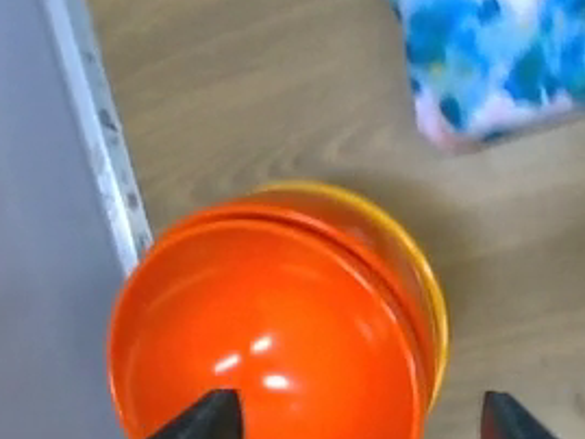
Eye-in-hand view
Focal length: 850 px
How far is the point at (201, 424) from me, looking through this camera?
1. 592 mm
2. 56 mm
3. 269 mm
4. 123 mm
4.
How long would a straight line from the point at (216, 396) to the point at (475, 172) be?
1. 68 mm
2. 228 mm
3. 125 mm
2.
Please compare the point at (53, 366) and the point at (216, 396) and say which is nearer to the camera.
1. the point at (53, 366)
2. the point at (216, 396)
2.
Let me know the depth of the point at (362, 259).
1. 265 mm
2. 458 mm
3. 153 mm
1.
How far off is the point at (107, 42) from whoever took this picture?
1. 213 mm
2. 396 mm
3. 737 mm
2.
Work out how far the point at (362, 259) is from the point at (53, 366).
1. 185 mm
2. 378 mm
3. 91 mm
1.
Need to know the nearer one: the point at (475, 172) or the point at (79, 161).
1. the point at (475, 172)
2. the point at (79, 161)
1.
